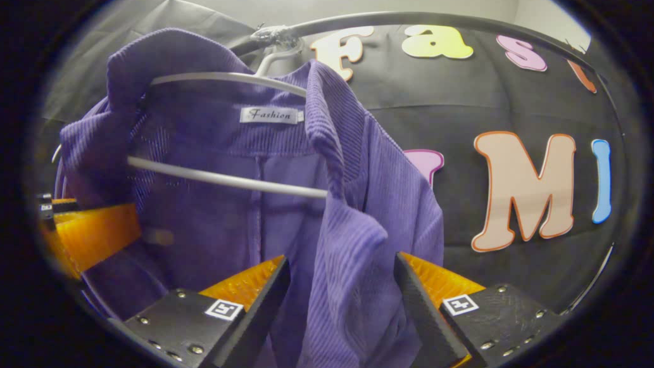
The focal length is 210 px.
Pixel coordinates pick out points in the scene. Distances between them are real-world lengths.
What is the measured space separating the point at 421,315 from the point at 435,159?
39.7 cm

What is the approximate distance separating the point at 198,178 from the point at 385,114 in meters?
0.46

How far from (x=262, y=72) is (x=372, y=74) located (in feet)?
1.57

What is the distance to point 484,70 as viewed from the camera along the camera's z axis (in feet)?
1.16

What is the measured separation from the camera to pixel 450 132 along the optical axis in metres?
0.39

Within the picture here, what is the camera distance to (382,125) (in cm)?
46.8

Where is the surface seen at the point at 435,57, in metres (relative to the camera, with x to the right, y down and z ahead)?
(0.318, -0.423, 0.427)

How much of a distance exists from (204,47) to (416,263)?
241mm

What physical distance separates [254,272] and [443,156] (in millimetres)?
427

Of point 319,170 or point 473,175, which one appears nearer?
point 319,170

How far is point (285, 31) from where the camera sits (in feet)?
0.48

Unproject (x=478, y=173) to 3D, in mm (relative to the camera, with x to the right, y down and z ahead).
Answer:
(324, -20, 345)

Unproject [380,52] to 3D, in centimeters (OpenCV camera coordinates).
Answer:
(16.7, -48.3, 51.0)

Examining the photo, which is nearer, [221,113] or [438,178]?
[221,113]

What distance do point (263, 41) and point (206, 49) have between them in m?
0.07

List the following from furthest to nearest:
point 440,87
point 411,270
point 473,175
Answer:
point 440,87 → point 473,175 → point 411,270

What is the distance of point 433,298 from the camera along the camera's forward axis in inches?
2.87

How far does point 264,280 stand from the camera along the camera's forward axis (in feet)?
0.34

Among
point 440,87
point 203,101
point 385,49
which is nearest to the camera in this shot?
point 203,101

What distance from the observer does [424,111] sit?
42.0 cm

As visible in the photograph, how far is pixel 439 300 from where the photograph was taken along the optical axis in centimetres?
7.0

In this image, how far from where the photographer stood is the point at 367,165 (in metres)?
0.17

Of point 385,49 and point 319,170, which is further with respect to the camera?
point 385,49
